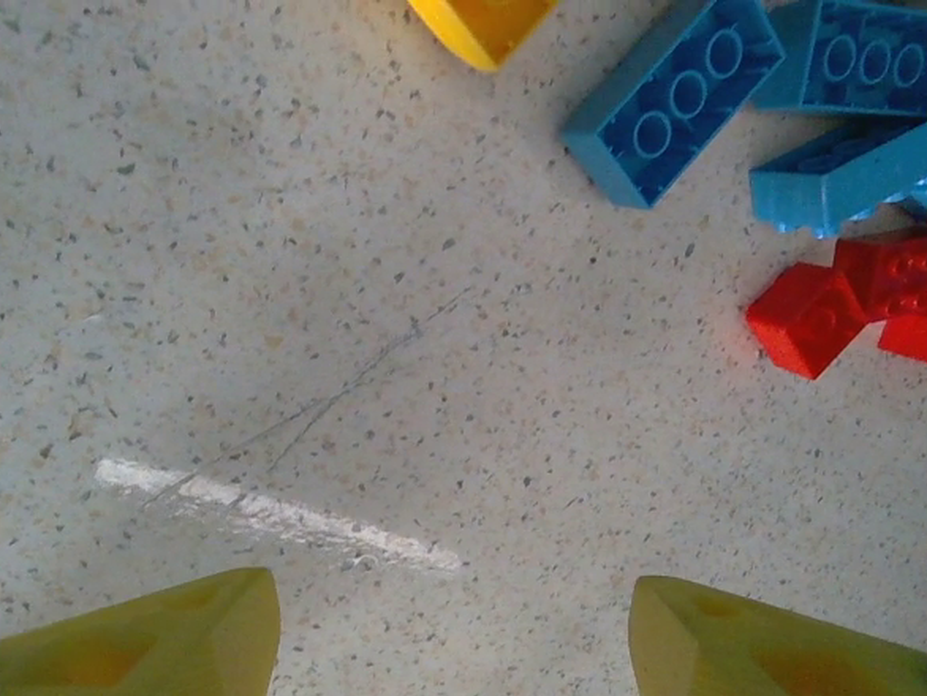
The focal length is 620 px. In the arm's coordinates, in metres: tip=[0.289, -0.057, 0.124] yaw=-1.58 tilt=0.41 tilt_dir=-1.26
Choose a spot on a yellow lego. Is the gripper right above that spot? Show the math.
Yellow lego: pixel (480, 22)
Spot straight below the gripper: (315, 374)
Gap right in the image ~ 0.044 m
Gap up in the image ~ 0.095 m
Image right, in the arm's axes = (cos(yaw), sin(yaw)) = (cos(-1.58), sin(-1.58)) = (-0.009, -1.000)
Image up, in the arm's axes = (-sin(yaw), cos(yaw)) = (1.000, -0.009)
Move = gap right * image right + gap up * image up = 0.044 * (-0.009, -1.000) + 0.095 * (1.000, -0.009) = (0.095, -0.045) m
New position = tip + move = (0.289, -0.057) + (0.095, -0.045) = (0.384, -0.102) m
Length of the move = sqrt(0.095**2 + (-0.045)**2) = 0.105 m
Lined up (within 0.02 m)? 0.105 >= 0.02, so no
